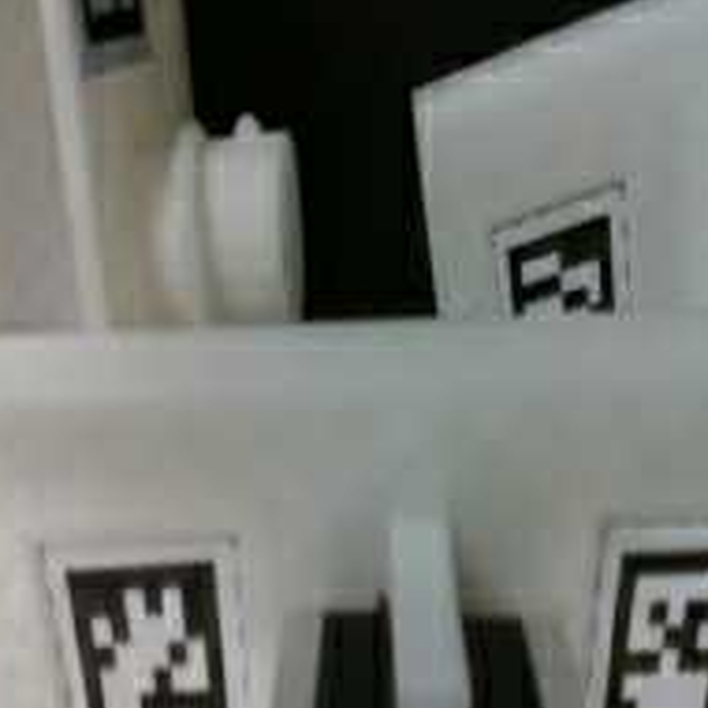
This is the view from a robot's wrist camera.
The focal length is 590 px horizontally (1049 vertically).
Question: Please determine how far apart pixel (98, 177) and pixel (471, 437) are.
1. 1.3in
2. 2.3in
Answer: 2. 2.3in

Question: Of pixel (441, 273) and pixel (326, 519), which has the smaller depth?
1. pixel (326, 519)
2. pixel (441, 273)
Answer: 1. pixel (326, 519)

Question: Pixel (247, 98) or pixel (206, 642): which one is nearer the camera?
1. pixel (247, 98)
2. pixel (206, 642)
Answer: 2. pixel (206, 642)

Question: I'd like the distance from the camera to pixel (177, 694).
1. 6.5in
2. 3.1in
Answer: 2. 3.1in

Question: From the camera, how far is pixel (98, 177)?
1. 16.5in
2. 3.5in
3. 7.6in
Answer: 2. 3.5in

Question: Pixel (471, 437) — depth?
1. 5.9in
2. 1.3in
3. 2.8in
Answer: 3. 2.8in

